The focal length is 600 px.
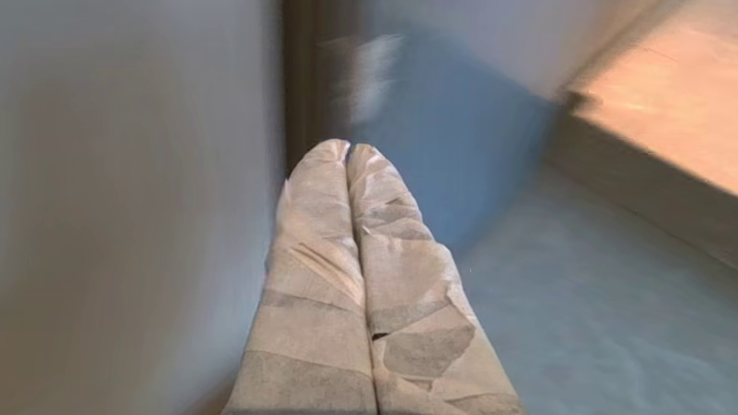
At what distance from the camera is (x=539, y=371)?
110.7 cm

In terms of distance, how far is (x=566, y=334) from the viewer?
115.9 centimetres

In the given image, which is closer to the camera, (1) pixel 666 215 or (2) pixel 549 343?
(2) pixel 549 343

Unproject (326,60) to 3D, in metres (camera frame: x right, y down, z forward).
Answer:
(-0.042, -0.137, 0.563)

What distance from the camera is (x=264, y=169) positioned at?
0.665 metres

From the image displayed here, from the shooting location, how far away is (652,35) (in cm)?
179.2

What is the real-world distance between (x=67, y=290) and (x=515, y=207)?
1.012 m

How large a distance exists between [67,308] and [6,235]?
12.3cm

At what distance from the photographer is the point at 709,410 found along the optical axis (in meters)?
1.097

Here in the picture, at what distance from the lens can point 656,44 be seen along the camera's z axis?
5.797 ft

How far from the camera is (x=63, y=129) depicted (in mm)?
413

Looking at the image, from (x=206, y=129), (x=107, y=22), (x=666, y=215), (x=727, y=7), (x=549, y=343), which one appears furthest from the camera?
(x=727, y=7)

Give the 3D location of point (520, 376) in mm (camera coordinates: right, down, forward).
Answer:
(252, 289, 1095)

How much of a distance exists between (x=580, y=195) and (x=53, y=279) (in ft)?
3.772

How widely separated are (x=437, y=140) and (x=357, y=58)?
10.79 inches

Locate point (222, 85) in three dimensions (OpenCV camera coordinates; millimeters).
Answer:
(-133, -109, 531)

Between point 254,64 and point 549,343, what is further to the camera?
point 549,343

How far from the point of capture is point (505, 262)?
1.251 metres

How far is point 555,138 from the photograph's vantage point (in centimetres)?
148.6

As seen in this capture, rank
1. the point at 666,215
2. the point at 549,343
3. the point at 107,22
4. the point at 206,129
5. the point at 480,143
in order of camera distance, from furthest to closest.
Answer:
the point at 666,215 > the point at 549,343 > the point at 480,143 > the point at 206,129 > the point at 107,22

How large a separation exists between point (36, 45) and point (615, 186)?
1282mm

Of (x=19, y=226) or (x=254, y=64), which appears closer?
(x=19, y=226)

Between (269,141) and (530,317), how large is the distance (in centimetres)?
72.1
